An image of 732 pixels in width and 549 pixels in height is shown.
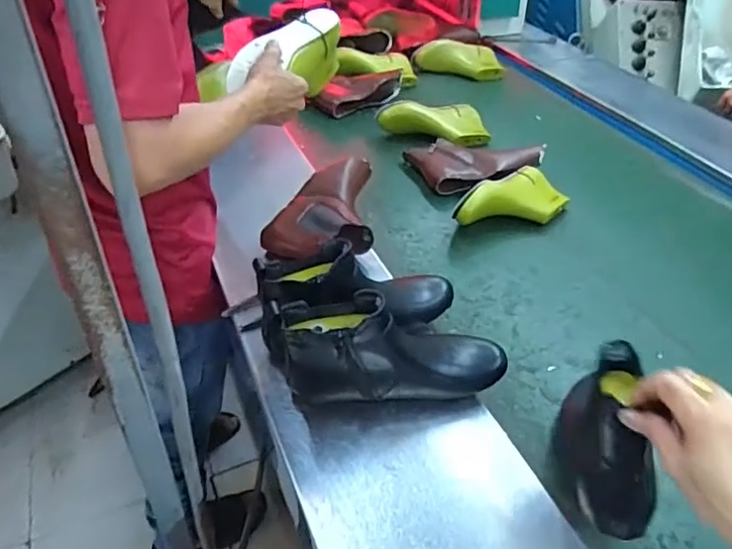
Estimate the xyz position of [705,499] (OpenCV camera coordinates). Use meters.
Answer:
(0.226, 0.150, 0.366)

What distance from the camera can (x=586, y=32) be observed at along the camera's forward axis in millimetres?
2057

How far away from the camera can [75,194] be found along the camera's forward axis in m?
0.388

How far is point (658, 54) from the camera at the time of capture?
174.0cm

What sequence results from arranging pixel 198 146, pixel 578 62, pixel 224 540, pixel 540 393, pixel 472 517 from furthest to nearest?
1. pixel 578 62
2. pixel 224 540
3. pixel 540 393
4. pixel 198 146
5. pixel 472 517

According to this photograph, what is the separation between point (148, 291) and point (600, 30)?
6.715ft

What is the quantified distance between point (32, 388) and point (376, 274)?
1.186m

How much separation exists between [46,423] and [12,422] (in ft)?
0.291

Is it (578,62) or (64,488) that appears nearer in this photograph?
(64,488)

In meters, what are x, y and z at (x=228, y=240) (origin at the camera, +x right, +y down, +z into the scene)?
(-0.214, -0.053, 0.888)

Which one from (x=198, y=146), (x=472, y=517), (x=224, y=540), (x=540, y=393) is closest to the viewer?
(x=472, y=517)

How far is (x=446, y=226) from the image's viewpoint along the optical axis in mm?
981

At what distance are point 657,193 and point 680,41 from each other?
3.022ft

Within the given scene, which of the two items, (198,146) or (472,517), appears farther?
(198,146)

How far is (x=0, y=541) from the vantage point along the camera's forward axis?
1.360m

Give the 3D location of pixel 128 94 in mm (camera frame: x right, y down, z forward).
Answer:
(-219, -166, 530)

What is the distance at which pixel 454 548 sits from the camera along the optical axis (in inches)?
20.66

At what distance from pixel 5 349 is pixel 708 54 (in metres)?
2.077

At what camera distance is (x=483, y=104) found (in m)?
1.425

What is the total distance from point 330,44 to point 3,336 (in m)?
1.079

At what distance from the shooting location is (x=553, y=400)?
69.2cm

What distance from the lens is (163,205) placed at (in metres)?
0.722

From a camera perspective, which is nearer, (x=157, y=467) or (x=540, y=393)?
(x=157, y=467)
